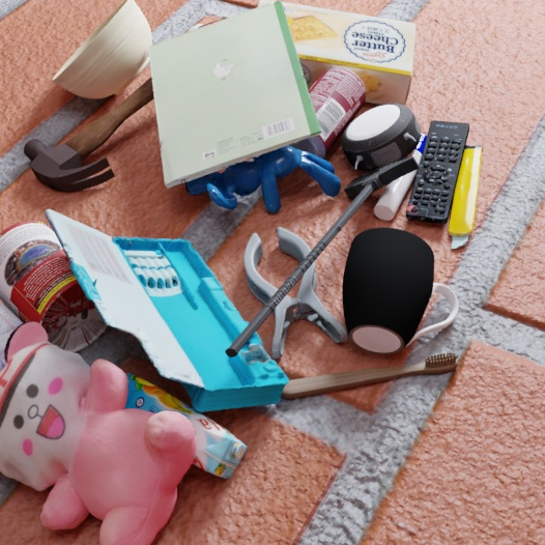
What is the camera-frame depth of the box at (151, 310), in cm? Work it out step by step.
Edges: (46, 211), (279, 399)
Real size across the view ~ 27.8 cm
Apparent size = sqrt((279 - 46)**2 + (399 - 211)**2) = 299 px
Focal length ~ 950 px
Distance from the camera = focal length * real size / apparent size = 950 * 27.8 / 299 = 88.3 cm
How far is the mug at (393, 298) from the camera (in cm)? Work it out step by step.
Edges: (393, 228), (393, 352)
Real size across the view ~ 11.8 cm
Apparent size = 352 - 228 = 124 px
Distance from the camera = focal length * real size / apparent size = 950 * 11.8 / 124 = 90.4 cm
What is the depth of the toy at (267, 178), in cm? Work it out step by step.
Edges: (191, 194), (320, 156)
Real size across the view ~ 15.0 cm
Apparent size = sqrt((320 - 191)**2 + (194 - 156)**2) = 134 px
Distance from the camera = focal length * real size / apparent size = 950 * 15.0 / 134 = 106.3 cm
